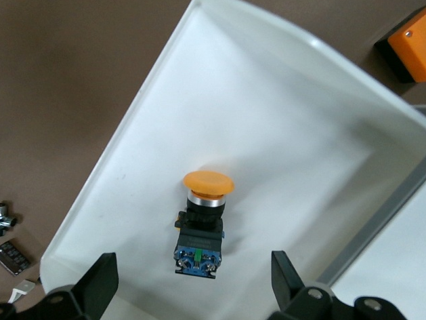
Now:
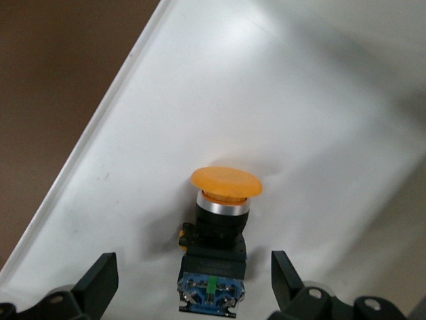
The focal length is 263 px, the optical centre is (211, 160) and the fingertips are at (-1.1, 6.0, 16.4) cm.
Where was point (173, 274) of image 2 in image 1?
[171, 246]
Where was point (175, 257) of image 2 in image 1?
[172, 234]
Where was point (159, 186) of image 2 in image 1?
[161, 183]
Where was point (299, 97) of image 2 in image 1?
[266, 121]
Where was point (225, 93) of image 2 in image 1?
[210, 117]
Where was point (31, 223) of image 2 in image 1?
[71, 209]
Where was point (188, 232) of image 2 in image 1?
[182, 217]
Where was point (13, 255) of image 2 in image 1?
[59, 232]
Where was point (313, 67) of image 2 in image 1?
[277, 98]
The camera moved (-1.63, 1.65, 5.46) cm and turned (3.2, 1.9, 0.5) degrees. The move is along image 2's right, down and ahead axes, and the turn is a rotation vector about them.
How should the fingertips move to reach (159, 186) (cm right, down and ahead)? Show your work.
In image 1: (161, 183)
Lens distortion: small
With the camera's turn undone = (161, 183) rotated by (-3.2, -1.9, -0.5) degrees = (152, 199)
Disparity in y = 199 - 186 = 13 px
Pixels from centre = 199 - 160 = 39 px
Depth = (focal length * move down - pixels from centre * move ahead) / disparity = (263 * 1.65 - 39 * 5.46) / 13 = (433.95 - 212.94) / 13 = 221.01 / 13 = 17.0 cm
Right of the camera = (x - centre x) * depth / focal length = (159 - 211) * 17.0 / 263 = -3.4 cm
Down from the camera = (y - centre y) * depth / focal length = (186 - 160) * 17.0 / 263 = 1.7 cm
From the fingertips = (right, down, depth) - fingertips = (-3.4, 1.7, 17.0) - (-1.1, 6.0, 16.4) = (-2.3, -4.3, 0.6) cm
Would closing now pinch that exact spot? no
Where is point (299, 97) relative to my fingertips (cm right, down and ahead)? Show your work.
In image 1: (266, 121)
Lens distortion: small
With the camera's turn undone = (266, 121) rotated by (-3.2, -1.9, -0.5) degrees = (256, 136)
Disparity in x = 256 - 299 = -43 px
Pixels from centre = 256 - 211 = 45 px
Depth = (focal length * move right - pixels from centre * move ahead) / disparity = (263 * (-1.63) - 45 * 5.46) / (-43) = (-428.69 - 245.7) / (-43) = -674.39 / (-43) = 15.7 cm
Right of the camera = (x - centre x) * depth / focal length = (299 - 211) * 15.7 / 263 = 5.3 cm
Down from the camera = (y - centre y) * depth / focal length = (97 - 160) * 15.7 / 263 = -3.8 cm
From the fingertips = (right, down, depth) - fingertips = (5.3, -3.8, 15.7) - (-1.1, 6.0, 16.4) = (6.4, -9.8, -0.7) cm
Would closing now pinch that exact spot? no
